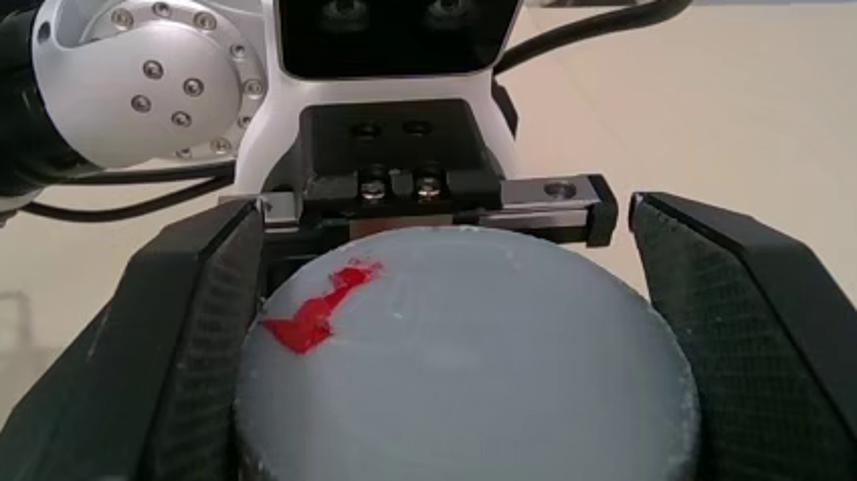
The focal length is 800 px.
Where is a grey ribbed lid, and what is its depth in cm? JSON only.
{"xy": [471, 459], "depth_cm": 7.3}
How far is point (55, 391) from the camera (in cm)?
6.5
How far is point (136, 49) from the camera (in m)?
0.229
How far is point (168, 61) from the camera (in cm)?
23.1
